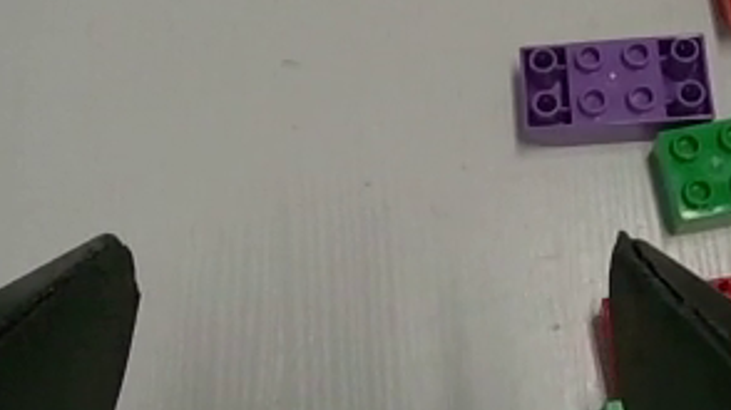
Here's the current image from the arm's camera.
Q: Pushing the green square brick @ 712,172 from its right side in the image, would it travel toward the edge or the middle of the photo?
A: The middle
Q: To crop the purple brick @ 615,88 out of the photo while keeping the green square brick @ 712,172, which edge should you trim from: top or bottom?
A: Top
